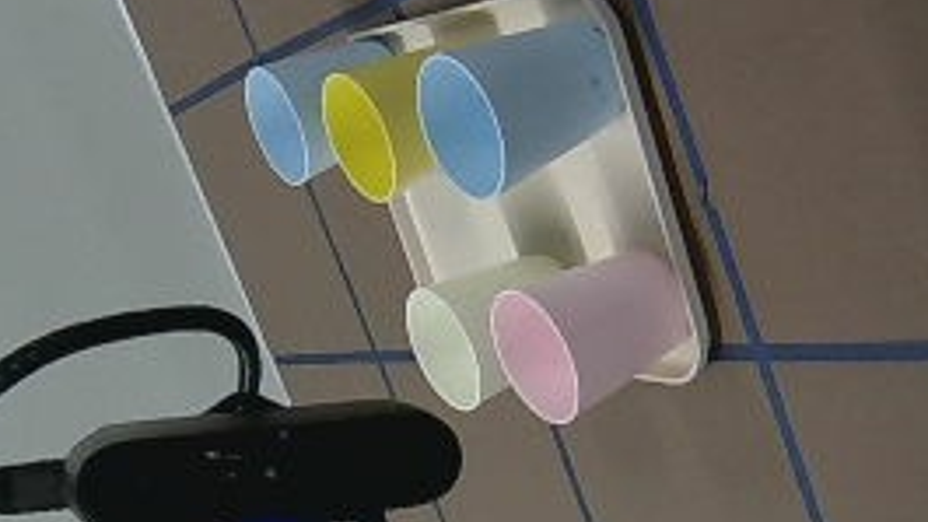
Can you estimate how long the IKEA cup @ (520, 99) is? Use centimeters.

Around 9.8 cm long.

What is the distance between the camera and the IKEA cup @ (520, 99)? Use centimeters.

Approximately 78.2 cm.

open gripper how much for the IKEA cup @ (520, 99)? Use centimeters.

Maybe 6.7 cm.

